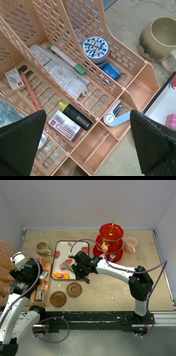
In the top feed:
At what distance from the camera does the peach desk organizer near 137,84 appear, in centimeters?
About 37 cm
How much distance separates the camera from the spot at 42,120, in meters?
About 0.14 m
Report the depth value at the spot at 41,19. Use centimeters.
About 31 cm
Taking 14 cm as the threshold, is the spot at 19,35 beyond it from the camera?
Yep
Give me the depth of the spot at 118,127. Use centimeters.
About 32 cm
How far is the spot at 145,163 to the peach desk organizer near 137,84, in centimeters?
About 30 cm
